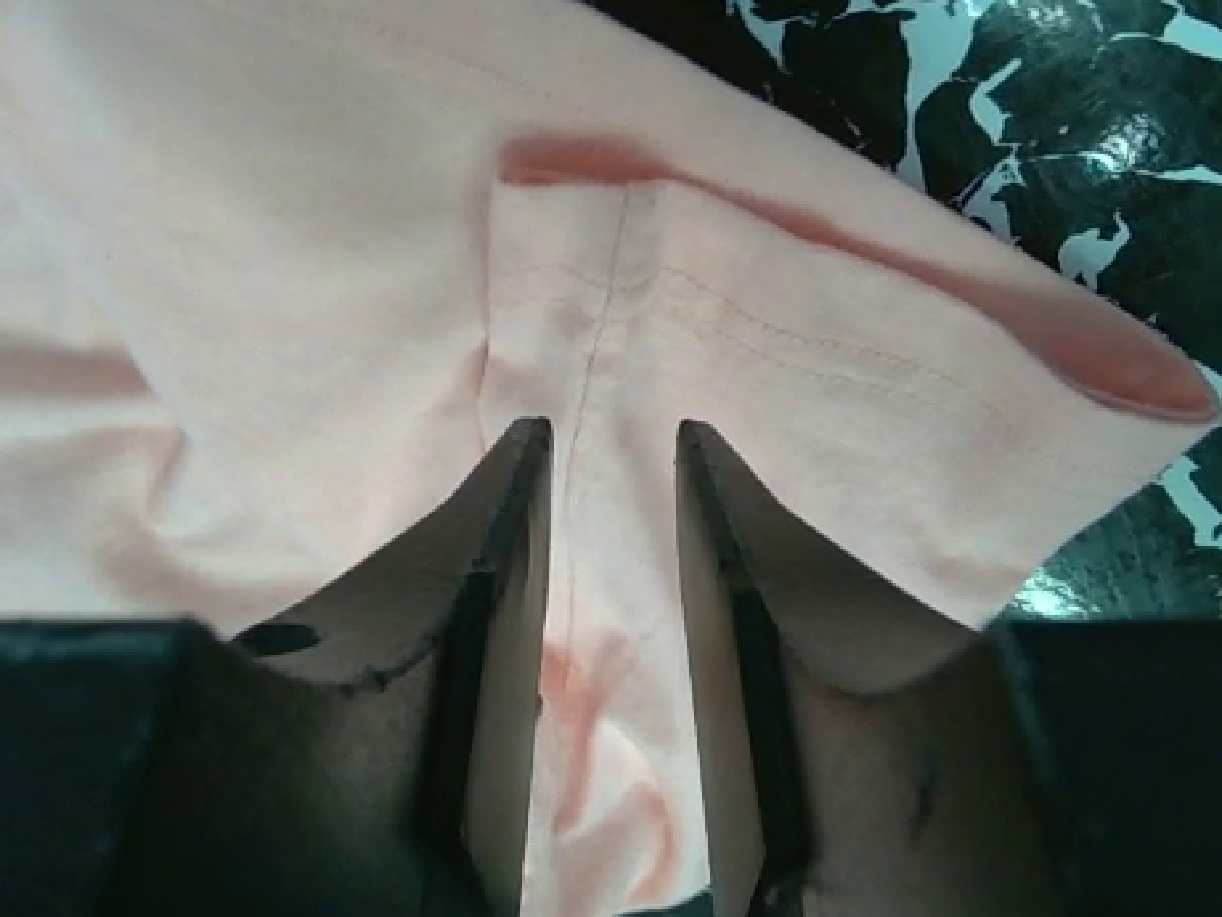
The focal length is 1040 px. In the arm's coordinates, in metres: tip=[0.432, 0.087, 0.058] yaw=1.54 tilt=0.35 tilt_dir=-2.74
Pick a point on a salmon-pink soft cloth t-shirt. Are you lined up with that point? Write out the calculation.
Salmon-pink soft cloth t-shirt: pixel (202, 197)
Spot straight below the gripper: (645, 309)
Gap right in the picture ≈ -0.071 m
Gap up in the picture ≈ 0.024 m
Picture right, in the arm's axes = (cos(yaw), sin(yaw)) = (cos(1.54), sin(1.54)) = (0.031, 1.000)
Picture up, in the arm's axes = (-sin(yaw), cos(yaw)) = (-1.000, 0.031)
Move = gap right × picture right + gap up × picture up = -0.071 × (0.031, 1.000) + 0.024 × (-1.000, 0.031) = (-0.026, -0.070) m
Target = tip + move = (0.432, 0.087) + (-0.026, -0.070) = (0.406, 0.017) m
Length of the move = √((-0.026)² + (-0.070)²) = 0.075 m
Lined up (within 0.02 m)? 0.075 ≥ 0.02, so no
